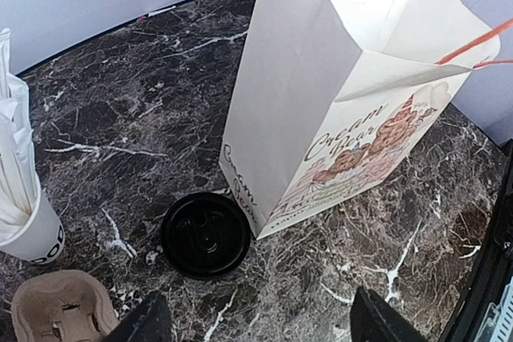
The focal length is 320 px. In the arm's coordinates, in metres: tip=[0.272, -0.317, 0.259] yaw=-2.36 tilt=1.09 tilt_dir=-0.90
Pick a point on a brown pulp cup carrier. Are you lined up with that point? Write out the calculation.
Brown pulp cup carrier: pixel (62, 311)
Going straight down, the gripper lands at: (210, 337)
Error right in the picture: about -0.158 m
Error up in the picture: about 0.004 m
Picture right, in the arm's axes = (cos(yaw), sin(yaw)) = (cos(-2.36), sin(-2.36)) = (-0.710, -0.704)
Picture up, in the arm's axes = (-sin(yaw), cos(yaw)) = (0.704, -0.710)
Move = error right * picture right + error up * picture up = -0.158 * (-0.710, -0.704) + 0.004 * (0.704, -0.710) = (0.115, 0.108) m
New position = tip + move = (0.272, -0.317) + (0.115, 0.108) = (0.387, -0.209) m
Distance to move = sqrt(0.115^2 + 0.108^2) = 0.158 m
Lined up (within 0.02 m)? 0.158 >= 0.02, so no
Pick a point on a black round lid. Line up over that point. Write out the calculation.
Black round lid: pixel (204, 225)
Going straight down, the gripper lands at: (210, 337)
Error right in the picture: about -0.014 m
Error up in the picture: about 0.114 m
Picture right, in the arm's axes = (cos(yaw), sin(yaw)) = (cos(-2.36), sin(-2.36)) = (-0.710, -0.704)
Picture up, in the arm's axes = (-sin(yaw), cos(yaw)) = (0.704, -0.710)
Move = error right * picture right + error up * picture up = -0.014 * (-0.710, -0.704) + 0.114 * (0.704, -0.710) = (0.090, -0.071) m
New position = tip + move = (0.272, -0.317) + (0.090, -0.071) = (0.362, -0.388) m
Distance to move = sqrt(0.090^2 + (-0.071)^2) = 0.115 m
Lined up to begin with (within 0.02 m)? 0.115 >= 0.02, so no
